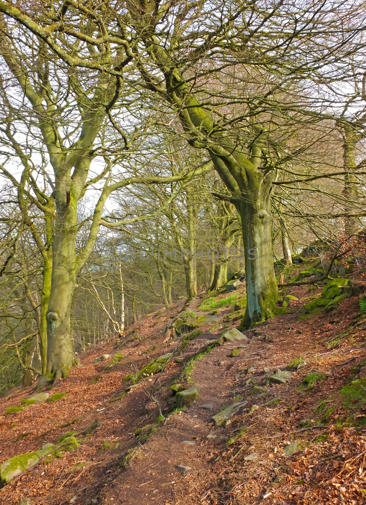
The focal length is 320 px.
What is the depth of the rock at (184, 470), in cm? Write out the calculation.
Edges: (175, 466), (191, 470)
Real size ~ 15.9 cm
Size in pixels = sqrt((191 - 175)**2 + (470 - 466)**2) = 16 px
Depth = focal length * real size / size in pixels = 320 * 15.9 / 16 = 318.0 cm
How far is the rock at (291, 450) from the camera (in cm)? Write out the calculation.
Edges: (283, 452), (299, 446)
Real size ~ 14.0 cm
Size in pixels = sqrt((299 - 283)**2 + (452 - 446)**2) = 17 px
Depth = focal length * real size / size in pixels = 320 * 14.0 / 17 = 263.5 cm
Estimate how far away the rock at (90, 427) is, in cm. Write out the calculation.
Edges: (82, 434), (98, 421)
Real size ~ 34.7 cm
Size in pixels = sqrt((98 - 82)**2 + (434 - 421)**2) = 21 px
Depth = focal length * real size / size in pixels = 320 * 34.7 / 21 = 528.8 cm
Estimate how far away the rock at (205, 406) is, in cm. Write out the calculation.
Edges: (198, 405), (212, 407)
Real size ~ 17.9 cm
Size in pixels = sqrt((212 - 198)**2 + (407 - 405)**2) = 14 px
Depth = focal length * real size / size in pixels = 320 * 17.9 / 14 = 409.1 cm
